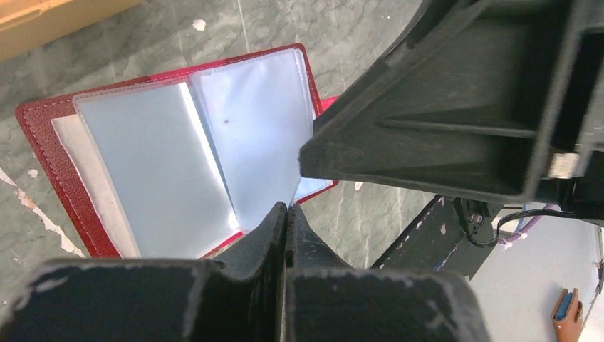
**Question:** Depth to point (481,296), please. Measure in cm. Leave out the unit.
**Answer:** 37.6

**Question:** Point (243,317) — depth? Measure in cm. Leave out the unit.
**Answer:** 5.3

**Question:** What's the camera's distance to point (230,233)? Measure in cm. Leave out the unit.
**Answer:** 19.0

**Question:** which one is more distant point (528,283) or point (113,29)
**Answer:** point (528,283)

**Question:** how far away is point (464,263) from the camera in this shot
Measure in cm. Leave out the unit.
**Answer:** 34.6

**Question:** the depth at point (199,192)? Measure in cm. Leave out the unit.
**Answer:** 17.8

